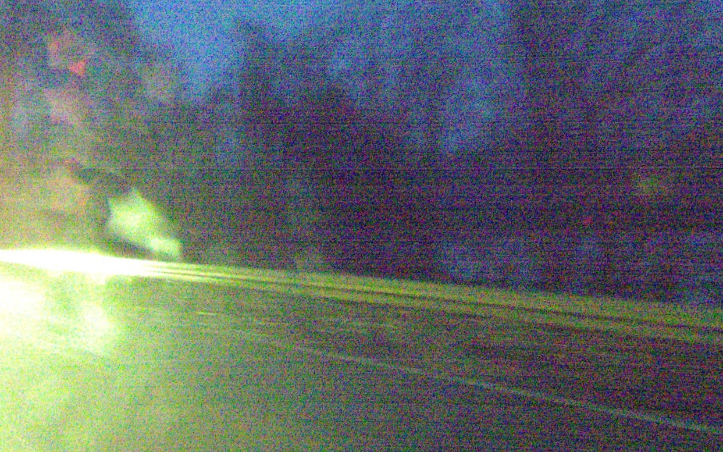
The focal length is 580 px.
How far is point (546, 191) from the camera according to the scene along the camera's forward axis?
27995 millimetres

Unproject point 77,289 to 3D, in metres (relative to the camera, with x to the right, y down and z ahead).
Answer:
(-6.09, 1.33, 12.19)

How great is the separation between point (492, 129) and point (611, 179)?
10.5 meters

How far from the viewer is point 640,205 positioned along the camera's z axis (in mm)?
26474

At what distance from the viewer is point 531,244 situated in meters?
28.9

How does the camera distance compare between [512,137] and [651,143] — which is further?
[512,137]

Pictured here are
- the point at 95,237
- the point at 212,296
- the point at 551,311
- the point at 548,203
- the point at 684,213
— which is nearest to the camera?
the point at 212,296

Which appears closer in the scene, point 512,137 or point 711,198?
point 711,198

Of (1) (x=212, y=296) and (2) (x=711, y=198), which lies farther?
(2) (x=711, y=198)

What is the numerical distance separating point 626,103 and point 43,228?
67138 millimetres

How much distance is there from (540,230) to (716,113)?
10199 millimetres

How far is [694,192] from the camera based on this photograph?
80.9 feet

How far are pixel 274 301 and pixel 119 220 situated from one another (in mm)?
56693

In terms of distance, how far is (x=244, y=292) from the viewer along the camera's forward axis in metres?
10.0

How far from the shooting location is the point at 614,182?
33.8 meters

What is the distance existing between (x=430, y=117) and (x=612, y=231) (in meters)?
14.1

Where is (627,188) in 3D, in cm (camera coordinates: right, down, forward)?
(1235, -174, 2758)

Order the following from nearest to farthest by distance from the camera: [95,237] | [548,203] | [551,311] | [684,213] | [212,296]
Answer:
[212,296]
[684,213]
[551,311]
[548,203]
[95,237]

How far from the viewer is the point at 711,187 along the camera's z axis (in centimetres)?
2470

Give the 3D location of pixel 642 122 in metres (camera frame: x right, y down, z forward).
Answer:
(13.27, -4.79, 28.05)

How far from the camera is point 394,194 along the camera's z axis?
3970 centimetres

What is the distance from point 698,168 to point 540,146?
9.43m

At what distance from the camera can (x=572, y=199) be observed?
34.5m
